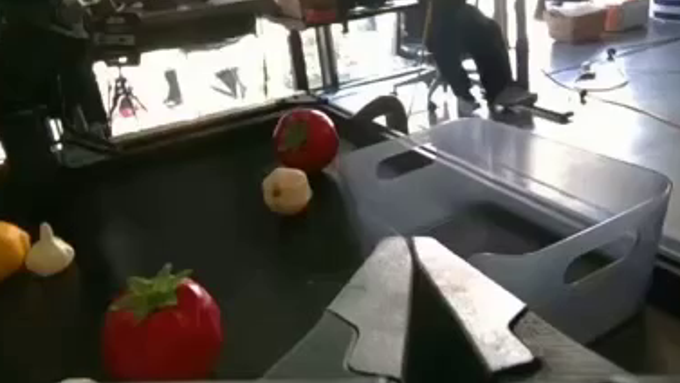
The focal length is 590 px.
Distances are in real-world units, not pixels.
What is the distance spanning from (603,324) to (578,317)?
0.028 meters

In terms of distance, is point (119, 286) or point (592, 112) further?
point (592, 112)

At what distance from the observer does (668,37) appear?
4.730 m

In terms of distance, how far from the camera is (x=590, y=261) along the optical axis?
13.09 inches

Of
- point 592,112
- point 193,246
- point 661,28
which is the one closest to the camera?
point 193,246

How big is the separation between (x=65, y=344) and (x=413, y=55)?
131.83 inches

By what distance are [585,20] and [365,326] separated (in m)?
5.256

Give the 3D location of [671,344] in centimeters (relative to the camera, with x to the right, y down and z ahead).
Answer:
(19.1, 8.7, 33.0)

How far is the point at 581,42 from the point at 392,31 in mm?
2030

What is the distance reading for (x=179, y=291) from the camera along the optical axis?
338 millimetres

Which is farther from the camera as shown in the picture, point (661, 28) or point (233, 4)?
point (661, 28)

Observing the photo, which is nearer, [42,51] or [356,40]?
[42,51]

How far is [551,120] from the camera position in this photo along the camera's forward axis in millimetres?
3288

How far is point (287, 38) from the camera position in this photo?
2.940 m

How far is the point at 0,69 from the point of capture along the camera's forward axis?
20.23 inches

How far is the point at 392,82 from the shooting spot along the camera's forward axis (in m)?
3.765

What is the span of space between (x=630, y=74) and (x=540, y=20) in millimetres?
1187

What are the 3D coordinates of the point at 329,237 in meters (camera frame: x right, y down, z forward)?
(-0.009, 0.039, 0.505)

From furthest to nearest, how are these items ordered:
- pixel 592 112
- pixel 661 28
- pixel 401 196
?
1. pixel 661 28
2. pixel 592 112
3. pixel 401 196

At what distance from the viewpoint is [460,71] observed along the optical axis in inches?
131.10

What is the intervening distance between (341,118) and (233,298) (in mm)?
376

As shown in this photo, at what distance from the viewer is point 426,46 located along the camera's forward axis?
2.955 meters

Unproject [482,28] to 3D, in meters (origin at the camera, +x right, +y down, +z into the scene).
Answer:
(0.822, -0.941, 3.284)
